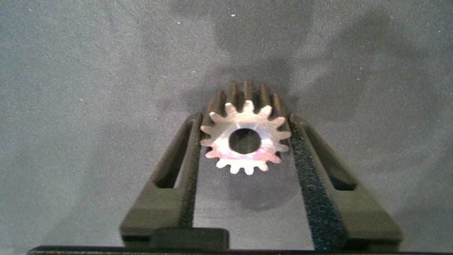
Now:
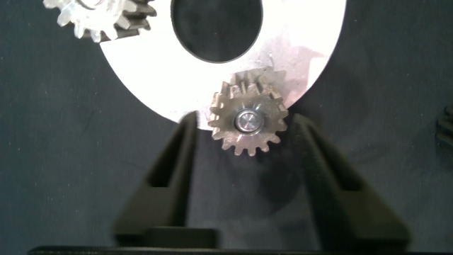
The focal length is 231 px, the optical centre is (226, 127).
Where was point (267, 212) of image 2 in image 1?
[415, 173]
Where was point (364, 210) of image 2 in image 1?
on the gripper
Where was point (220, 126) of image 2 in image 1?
moved
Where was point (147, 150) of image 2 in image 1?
[355, 15]
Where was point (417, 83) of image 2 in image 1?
out of view
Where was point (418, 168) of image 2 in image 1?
out of view
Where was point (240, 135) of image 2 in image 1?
moved
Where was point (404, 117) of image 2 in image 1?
out of view
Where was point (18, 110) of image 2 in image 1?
out of view
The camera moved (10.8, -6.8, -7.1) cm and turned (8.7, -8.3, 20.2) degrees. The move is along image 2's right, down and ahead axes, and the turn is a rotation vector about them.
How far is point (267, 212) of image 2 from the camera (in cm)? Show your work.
Match in image 1: (415, 173)
Lens distortion: small
Without the rotation = (415, 173) rotated by (-8.7, 8.3, -20.2) degrees = (496, 132)
Disparity in x = 496 - 267 = 229 px
Pixels from centre = 496 - 226 = 270 px
Depth = (focal length × move right - pixels from centre × move ahead) / disparity = (231 × 10.8 - 270 × (-7.1)) / 229 = (2494.8 - (-1917)) / 229 = 4411.8 / 229 = 19.3 cm
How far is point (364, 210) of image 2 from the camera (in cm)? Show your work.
Match in image 1: it moves with the camera, so can't triangulate
Estimated depth ≈ 7.0 cm
